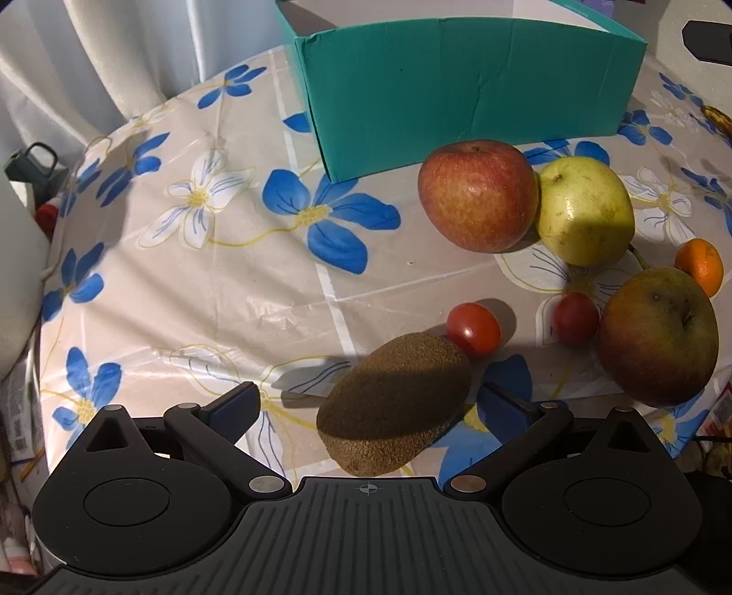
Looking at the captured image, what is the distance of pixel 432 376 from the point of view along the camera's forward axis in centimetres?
12.8

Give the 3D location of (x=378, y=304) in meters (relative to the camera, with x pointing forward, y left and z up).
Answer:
(0.181, -0.006, -0.001)

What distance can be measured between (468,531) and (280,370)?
13.8cm

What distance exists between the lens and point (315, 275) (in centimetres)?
19.3

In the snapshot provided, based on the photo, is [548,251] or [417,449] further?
[548,251]

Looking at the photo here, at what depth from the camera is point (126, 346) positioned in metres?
0.18

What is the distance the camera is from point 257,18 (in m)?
0.33

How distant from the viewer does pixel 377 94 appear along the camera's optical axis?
170mm

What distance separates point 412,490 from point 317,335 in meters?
0.13

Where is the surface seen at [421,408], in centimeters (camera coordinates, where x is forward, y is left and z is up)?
(12.6, -2.1, -4.1)

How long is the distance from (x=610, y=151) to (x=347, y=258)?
0.833 ft

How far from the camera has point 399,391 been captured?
0.419 feet

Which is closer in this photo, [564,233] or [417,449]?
[417,449]

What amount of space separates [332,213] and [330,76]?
8.8cm

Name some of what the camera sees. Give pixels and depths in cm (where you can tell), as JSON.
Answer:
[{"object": "teal box", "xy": [467, 87], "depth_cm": 17.6}, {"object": "yellow-green apple", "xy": [586, 215], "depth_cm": 14.2}, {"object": "brownish apple", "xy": [659, 337], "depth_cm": 10.3}, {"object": "small orange", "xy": [700, 266]}, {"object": "brown kiwi", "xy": [396, 403], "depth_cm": 12.7}, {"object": "red apple", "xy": [478, 196], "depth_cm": 14.6}]

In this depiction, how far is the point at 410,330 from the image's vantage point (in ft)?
0.57

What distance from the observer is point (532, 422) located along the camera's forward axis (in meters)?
0.09

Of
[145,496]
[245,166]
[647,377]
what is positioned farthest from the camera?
[245,166]
